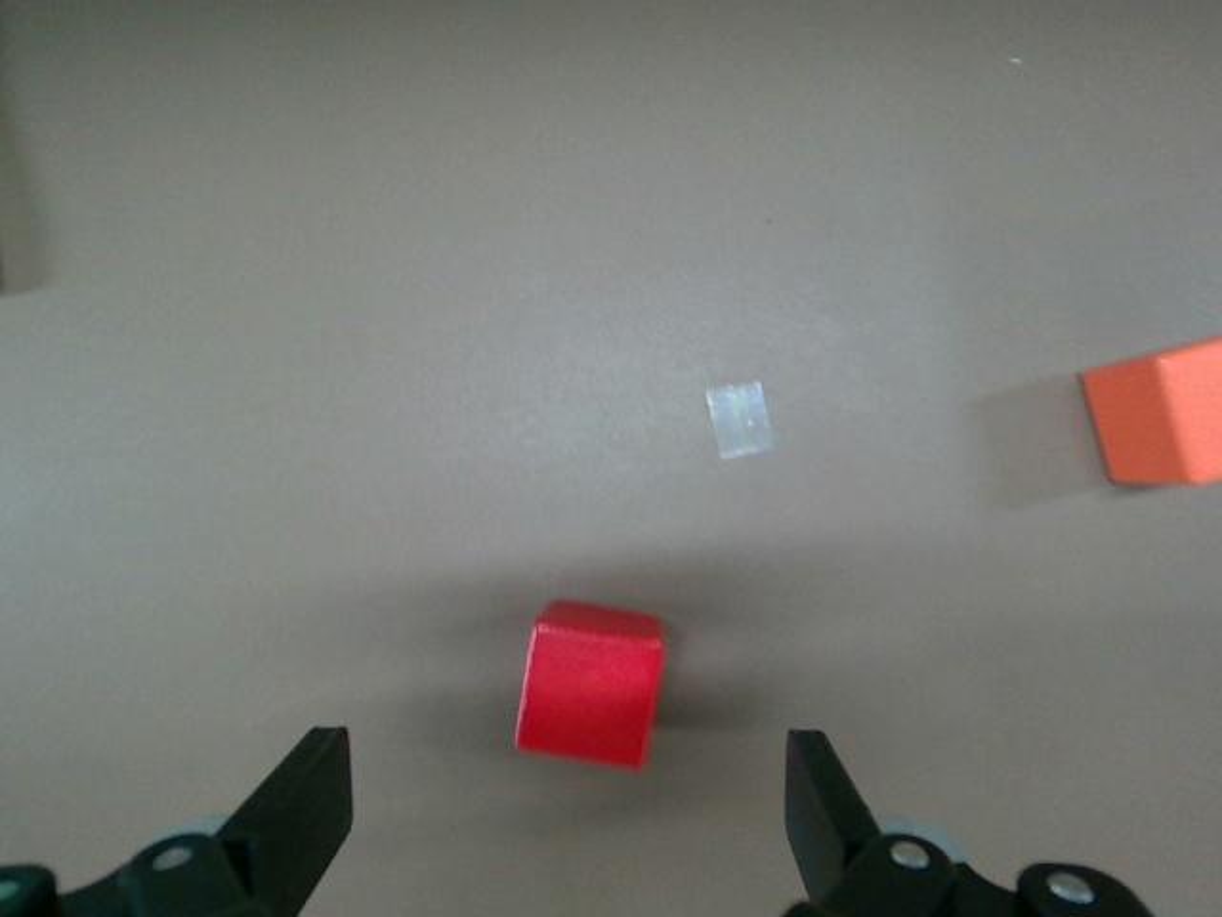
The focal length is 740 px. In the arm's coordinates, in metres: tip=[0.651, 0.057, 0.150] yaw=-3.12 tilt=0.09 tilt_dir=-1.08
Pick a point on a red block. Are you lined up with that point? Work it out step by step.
Red block: at (592, 679)
Spot straight below the gripper: (601, 630)
Offset right in the image: about -0.003 m
Offset up in the image: about -0.018 m
Image right, in the arm's axes = (cos(yaw), sin(yaw)) = (cos(-3.12), sin(-3.12)) = (-1.000, -0.022)
Image up, in the arm's axes = (-sin(yaw), cos(yaw)) = (0.022, -1.000)
Move = offset right * image right + offset up * image up = -0.003 * (-1.000, -0.022) + (-0.018) * (0.022, -1.000) = (0.003, 0.018) m
Target = tip + move = (0.651, 0.057) + (0.003, 0.018) = (0.654, 0.075) m
Distance to move = sqrt(0.003^2 + 0.018^2) = 0.018 m
Lined up (within 0.02 m)? 0.018 < 0.02, so yes
